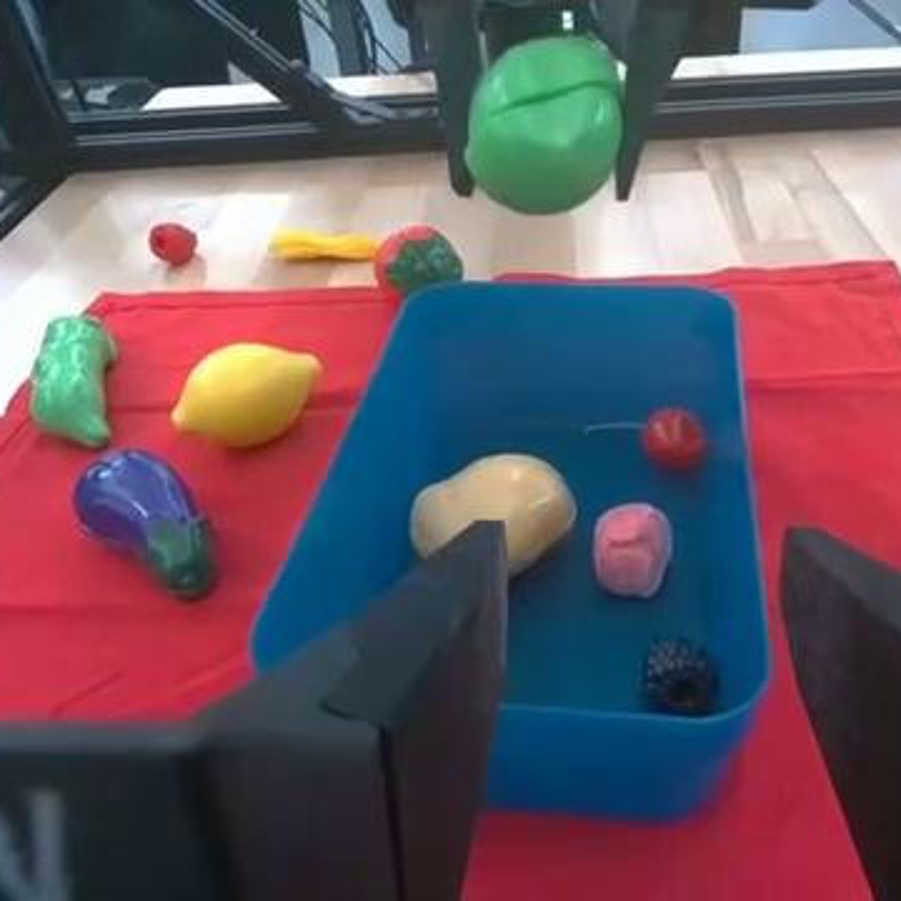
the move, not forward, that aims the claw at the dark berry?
right by 0.022 metres, then down by 0.092 metres
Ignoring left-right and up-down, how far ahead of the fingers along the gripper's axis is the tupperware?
0.235 metres
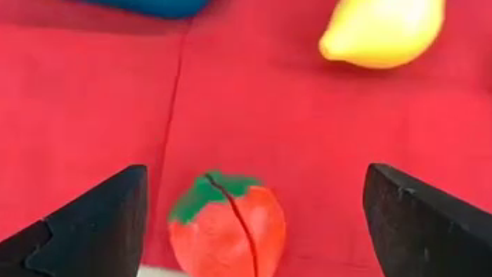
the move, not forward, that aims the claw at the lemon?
right by 0.066 metres, then up by 0.026 metres
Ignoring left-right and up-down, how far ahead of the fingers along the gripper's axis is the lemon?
0.097 metres
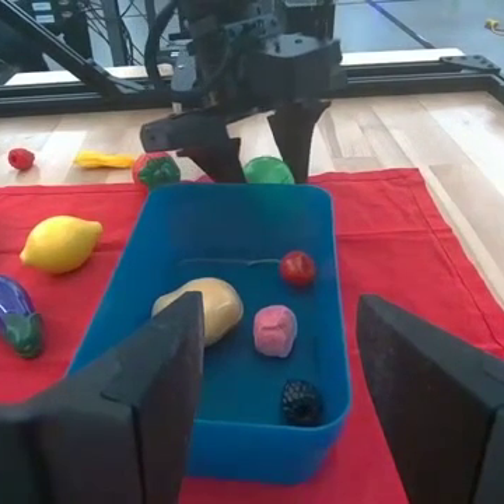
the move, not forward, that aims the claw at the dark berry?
right by 0.024 metres, then down by 0.106 metres
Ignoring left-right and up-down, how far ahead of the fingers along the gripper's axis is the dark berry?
0.103 metres
